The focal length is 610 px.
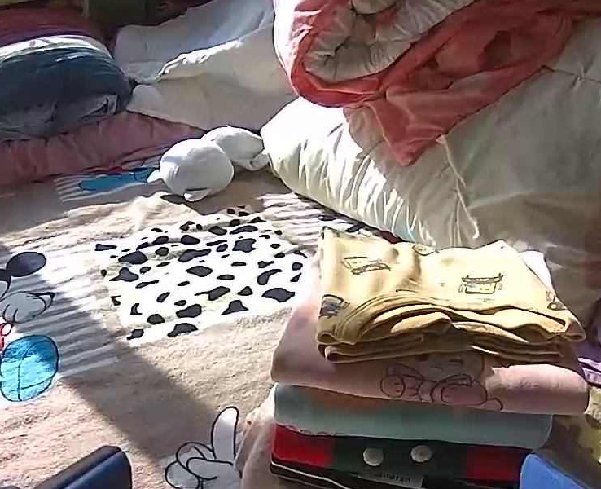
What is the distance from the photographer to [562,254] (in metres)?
0.658

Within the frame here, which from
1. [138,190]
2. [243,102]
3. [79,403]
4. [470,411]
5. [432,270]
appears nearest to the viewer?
[470,411]

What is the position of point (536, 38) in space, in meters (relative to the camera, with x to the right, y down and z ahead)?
(0.307, -0.281, 0.735)

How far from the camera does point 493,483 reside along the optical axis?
1.322ft

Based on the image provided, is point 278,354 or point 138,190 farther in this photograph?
point 138,190

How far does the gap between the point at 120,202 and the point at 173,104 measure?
30.6 centimetres

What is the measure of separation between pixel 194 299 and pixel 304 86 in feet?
1.065

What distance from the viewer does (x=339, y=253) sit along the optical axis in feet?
1.528

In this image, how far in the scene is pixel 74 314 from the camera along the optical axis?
71.4 centimetres

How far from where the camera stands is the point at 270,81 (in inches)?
45.66

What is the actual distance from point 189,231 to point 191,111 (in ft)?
1.340

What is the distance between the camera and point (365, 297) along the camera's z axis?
1.324 feet

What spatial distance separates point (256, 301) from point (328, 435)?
34.3 cm

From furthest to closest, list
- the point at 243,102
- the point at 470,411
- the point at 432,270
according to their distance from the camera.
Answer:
the point at 243,102, the point at 432,270, the point at 470,411

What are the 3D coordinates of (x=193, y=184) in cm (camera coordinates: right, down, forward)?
(-17.6, -10.0, 99.1)

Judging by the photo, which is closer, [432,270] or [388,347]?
[388,347]

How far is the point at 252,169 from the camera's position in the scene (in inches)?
42.25

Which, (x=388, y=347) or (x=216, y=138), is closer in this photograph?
(x=388, y=347)

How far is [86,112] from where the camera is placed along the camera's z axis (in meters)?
1.154

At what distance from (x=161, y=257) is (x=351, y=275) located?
1.524 feet

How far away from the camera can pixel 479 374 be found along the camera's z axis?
361 millimetres

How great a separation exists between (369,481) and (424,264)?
0.176 metres

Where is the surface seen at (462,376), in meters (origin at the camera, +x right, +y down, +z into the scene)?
(0.101, 0.081, 0.362)
